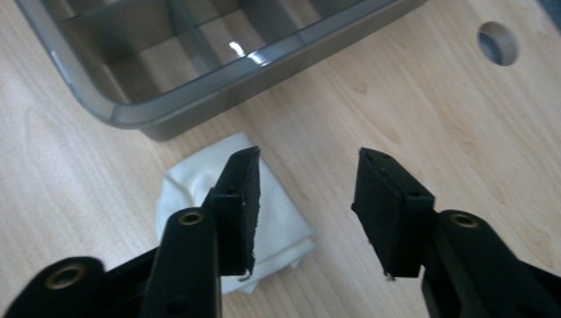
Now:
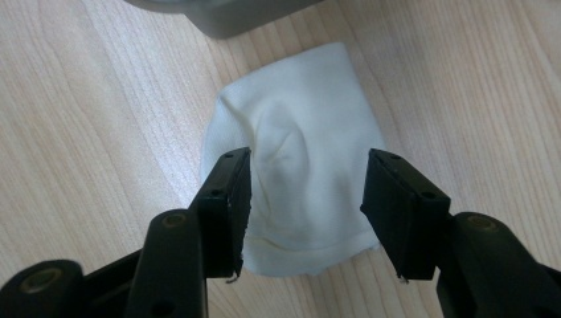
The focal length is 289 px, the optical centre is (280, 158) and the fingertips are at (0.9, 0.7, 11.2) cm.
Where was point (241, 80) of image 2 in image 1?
[179, 164]
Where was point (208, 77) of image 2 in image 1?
[156, 167]
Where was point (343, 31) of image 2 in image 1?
[244, 126]
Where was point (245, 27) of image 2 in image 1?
[179, 131]
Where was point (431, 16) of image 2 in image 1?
[298, 109]
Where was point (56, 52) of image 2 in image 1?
[38, 166]
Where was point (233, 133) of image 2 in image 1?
[177, 198]
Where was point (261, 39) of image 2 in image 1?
[190, 137]
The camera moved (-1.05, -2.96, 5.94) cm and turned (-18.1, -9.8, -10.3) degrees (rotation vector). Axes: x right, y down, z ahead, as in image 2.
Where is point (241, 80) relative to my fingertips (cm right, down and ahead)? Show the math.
Match in image 1: (179, 164)
Lens distortion: small
Corrected for the turn = (179, 164) rotated by (18.1, 9.8, 10.3) degrees = (237, 58)
Disparity in y = 58 − 80 = -22 px
Pixels from centre = 58 − 158 = -100 px
Depth = (focal length × move down − pixels from centre × move ahead) ÷ disparity = (289 × (-2.96) − (-100) × 5.94) ÷ (-22) = (-855.44 − (-594)) ÷ (-22) = -261.44 ÷ (-22) = 11.9 cm
Right of the camera = (x − centre x) × depth ÷ focal length = (241 − 280) × 11.9 ÷ 289 = -1.6 cm
Down from the camera = (y − centre y) × depth ÷ focal length = (80 − 158) × 11.9 ÷ 289 = -3.2 cm
From the fingertips = (right, down, depth) − fingertips = (-1.6, -3.2, 11.9) − (0.9, 0.7, 11.2) = (-2.5, -3.9, 0.7) cm
Between the fingers? no
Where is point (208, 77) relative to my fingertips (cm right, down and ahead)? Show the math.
Match in image 1: (156, 167)
Lens distortion: small
Corrected for the turn = (156, 167) rotated by (18.1, 9.8, 10.3) degrees = (215, 58)
Disparity in y = 58 − 77 = -19 px
Pixels from centre = 58 − 158 = -100 px
Depth = (focal length × move down − pixels from centre × move ahead) ÷ disparity = (289 × (-2.96) − (-100) × 5.94) ÷ (-19) = (-855.44 − (-594)) ÷ (-19) = -261.44 ÷ (-19) = 13.8 cm
Right of the camera = (x − centre x) × depth ÷ focal length = (208 − 280) × 13.8 ÷ 289 = -3.4 cm
Down from the camera = (y − centre y) × depth ÷ focal length = (77 − 158) × 13.8 ÷ 289 = -3.9 cm
From the fingertips = (right, down, depth) − fingertips = (-3.4, -3.9, 13.8) − (0.9, 0.7, 11.2) = (-4.3, -4.6, 2.6) cm
Between the fingers? no
